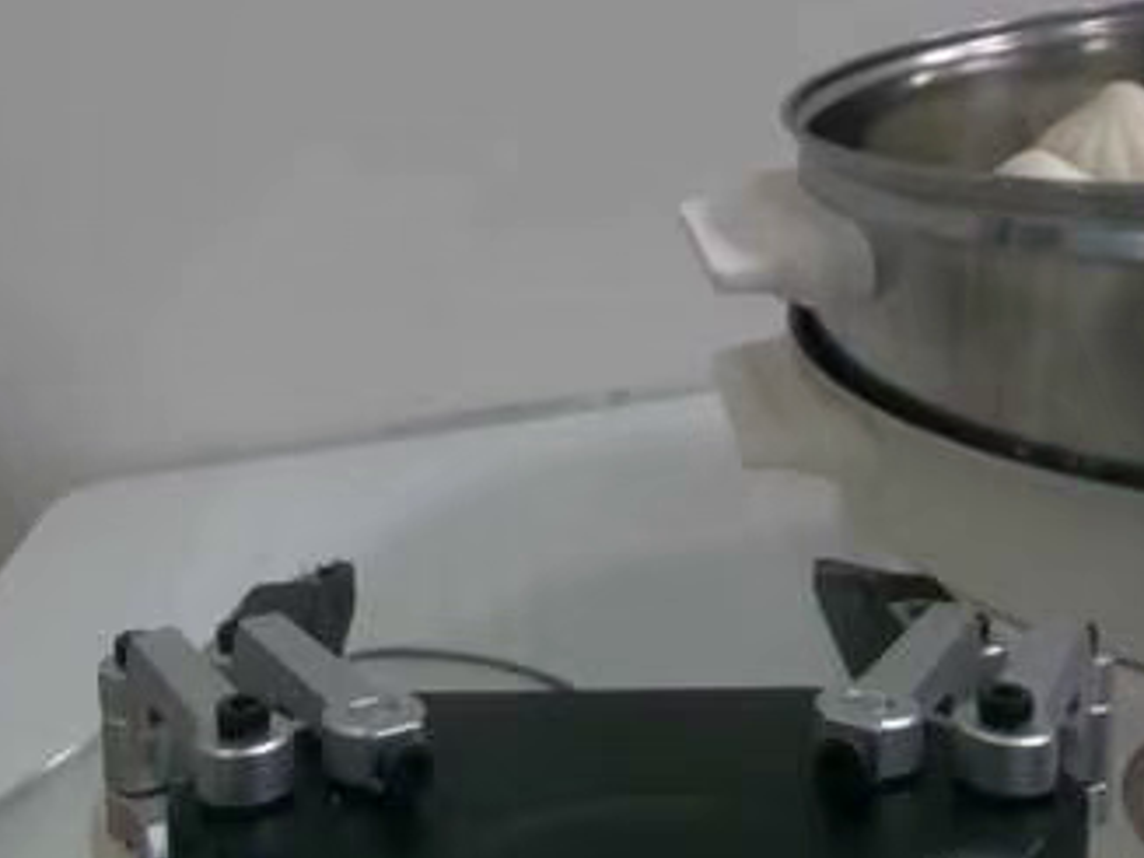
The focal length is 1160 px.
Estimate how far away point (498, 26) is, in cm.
63.8
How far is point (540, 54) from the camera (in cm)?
64.4
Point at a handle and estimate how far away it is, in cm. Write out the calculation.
Position in the image: (778, 246)
Opposite edges: (707, 276), (851, 221)
Apparent size = √((851 − 707)² + (276 − 221)²) = 154 px
Physical size ≈ 4.2 cm
Distance = focal length × physical size / apparent size = 1160 × 4.2 / 154 = 31.6 cm
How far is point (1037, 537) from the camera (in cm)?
29.0
